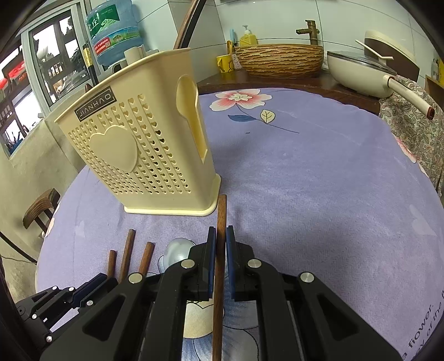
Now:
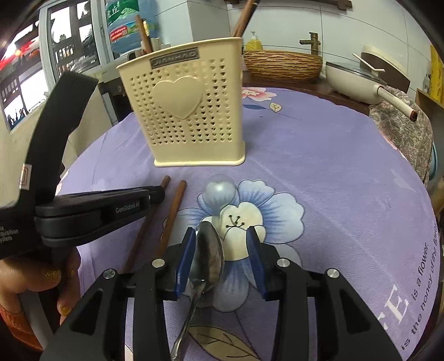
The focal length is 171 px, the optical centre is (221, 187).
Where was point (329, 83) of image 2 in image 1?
[333, 76]
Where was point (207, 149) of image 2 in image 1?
[168, 199]
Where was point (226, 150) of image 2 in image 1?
[189, 201]
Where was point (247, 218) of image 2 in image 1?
hidden
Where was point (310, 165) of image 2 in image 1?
[300, 212]
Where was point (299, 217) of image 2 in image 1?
hidden
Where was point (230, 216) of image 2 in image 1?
hidden
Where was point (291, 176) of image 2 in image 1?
[272, 232]
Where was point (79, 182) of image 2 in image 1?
[67, 220]
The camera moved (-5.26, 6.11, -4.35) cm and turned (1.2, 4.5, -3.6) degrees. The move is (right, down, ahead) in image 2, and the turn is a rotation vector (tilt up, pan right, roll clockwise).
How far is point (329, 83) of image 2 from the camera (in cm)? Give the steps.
Same point in image 1: (333, 76)
Lens distortion: too large to triangulate
Depth ≈ 49.6 cm
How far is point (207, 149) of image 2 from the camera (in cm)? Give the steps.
Same point in image 1: (168, 199)
Lens distortion: small
Corrected for the turn = (168, 199) rotated by (-1.2, -4.5, 3.6) degrees = (152, 199)
Disparity in x = 152 − 207 = -55 px
Pixels from centre = 152 − 221 = -69 px
Depth = (focal length × move right − pixels from centre × move ahead) ÷ disparity = (171 × (-5.26) − (-69) × (-4.35)) ÷ (-55) = (-899.46 − 300.15) ÷ (-55) = -1199.61 ÷ (-55) = 21.8 cm
